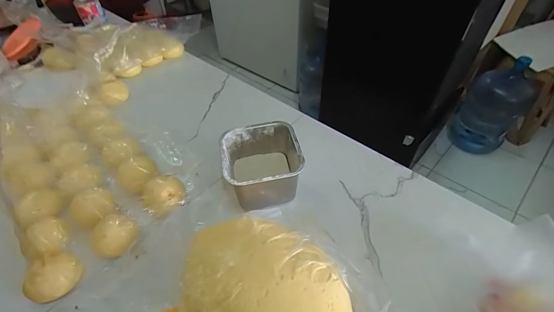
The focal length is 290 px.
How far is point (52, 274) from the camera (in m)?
0.38
